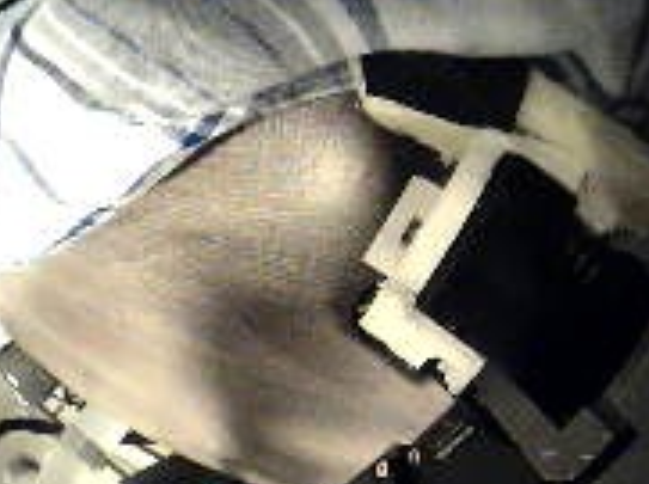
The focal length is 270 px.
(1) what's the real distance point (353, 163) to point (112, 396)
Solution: 304 mm
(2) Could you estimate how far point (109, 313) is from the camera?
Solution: 124 mm
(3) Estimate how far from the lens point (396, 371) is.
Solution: 90 mm
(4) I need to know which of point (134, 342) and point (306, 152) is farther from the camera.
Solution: point (134, 342)
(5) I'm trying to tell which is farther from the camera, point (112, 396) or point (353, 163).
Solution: point (112, 396)
